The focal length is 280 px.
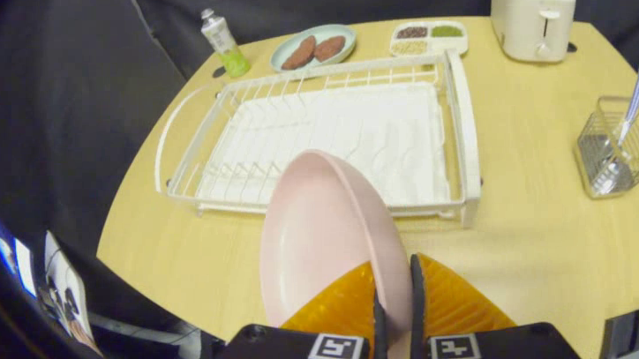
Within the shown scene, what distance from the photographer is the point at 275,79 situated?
0.48 metres

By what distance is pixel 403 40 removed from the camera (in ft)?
1.72

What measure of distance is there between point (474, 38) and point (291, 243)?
23.15 inches

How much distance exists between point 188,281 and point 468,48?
0.71m

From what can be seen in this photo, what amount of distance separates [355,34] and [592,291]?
0.70m

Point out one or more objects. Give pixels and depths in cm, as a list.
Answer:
- pink plate (322, 237): 23.1 cm
- dish rack (468, 131): 23.7 cm

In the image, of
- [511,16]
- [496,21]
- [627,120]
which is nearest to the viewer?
[627,120]

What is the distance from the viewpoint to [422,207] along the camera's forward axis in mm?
252

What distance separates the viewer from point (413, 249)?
290 mm

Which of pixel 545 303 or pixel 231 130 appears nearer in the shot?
pixel 545 303

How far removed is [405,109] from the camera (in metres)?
0.41

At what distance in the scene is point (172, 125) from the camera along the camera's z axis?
0.65 m

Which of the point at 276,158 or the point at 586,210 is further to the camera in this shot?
the point at 276,158

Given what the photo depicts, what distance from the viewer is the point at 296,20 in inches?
28.66

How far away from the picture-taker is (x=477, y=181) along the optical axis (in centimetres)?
22.6

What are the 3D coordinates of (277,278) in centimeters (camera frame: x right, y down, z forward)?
(-4.6, 10.8, 25.8)

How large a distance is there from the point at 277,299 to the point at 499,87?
0.48 m

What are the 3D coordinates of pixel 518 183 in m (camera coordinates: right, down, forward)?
(0.243, 0.011, 0.292)
